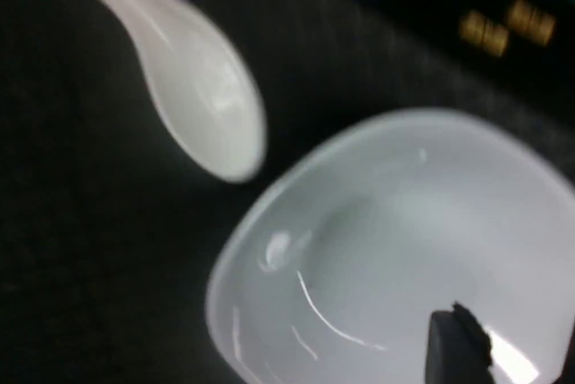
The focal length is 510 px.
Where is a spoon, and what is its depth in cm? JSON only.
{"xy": [201, 97], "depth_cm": 18.1}
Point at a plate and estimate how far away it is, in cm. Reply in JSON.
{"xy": [405, 240], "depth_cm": 19.2}
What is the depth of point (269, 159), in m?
0.189
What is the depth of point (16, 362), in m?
0.200
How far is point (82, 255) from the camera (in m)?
0.191
